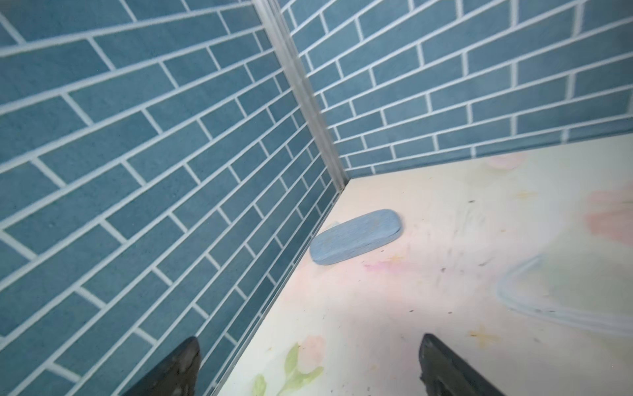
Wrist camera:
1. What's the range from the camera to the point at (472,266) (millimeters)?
approx. 279mm
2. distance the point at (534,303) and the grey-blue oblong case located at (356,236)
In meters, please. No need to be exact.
approx. 0.22m
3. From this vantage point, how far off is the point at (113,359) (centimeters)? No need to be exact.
approx. 27cm
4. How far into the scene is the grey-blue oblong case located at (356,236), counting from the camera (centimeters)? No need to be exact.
approx. 38cm
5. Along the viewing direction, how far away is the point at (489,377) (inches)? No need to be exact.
approx. 8in
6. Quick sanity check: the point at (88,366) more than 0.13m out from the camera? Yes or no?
yes
